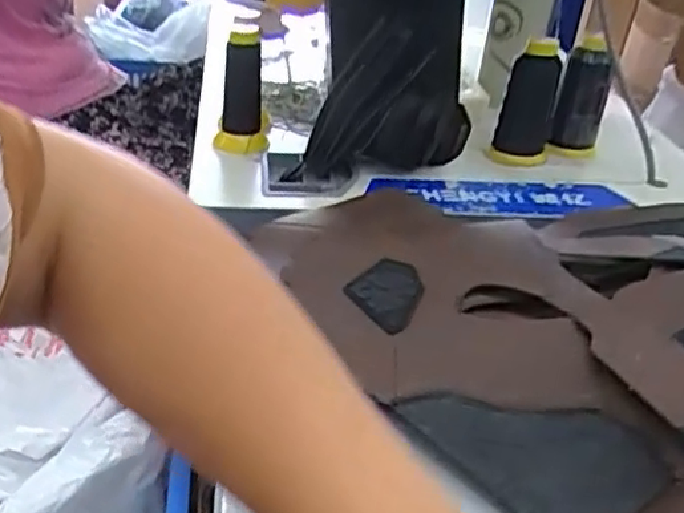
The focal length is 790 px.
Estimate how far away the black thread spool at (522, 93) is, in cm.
82.0
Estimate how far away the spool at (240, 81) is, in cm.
82.3
